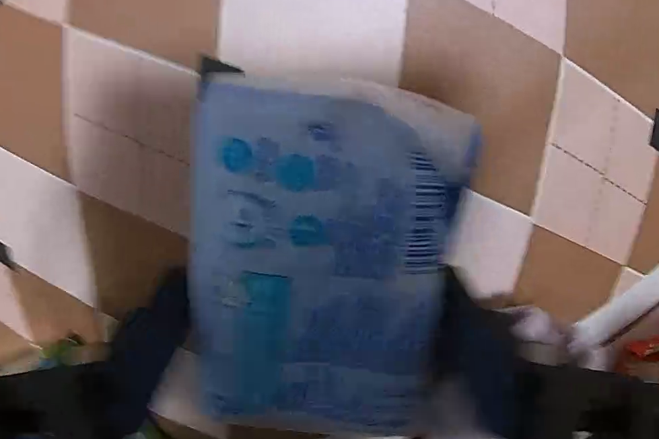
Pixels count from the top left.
How wide is the blue pack seen at column 325, row 191 from the gripper's point of view (centimeters)? Answer: I'd put it at 5.6cm.
What's the camera depth reading for the blue pack seen at column 325, row 191 (centimeters)? Answer: It's 8.3cm away.
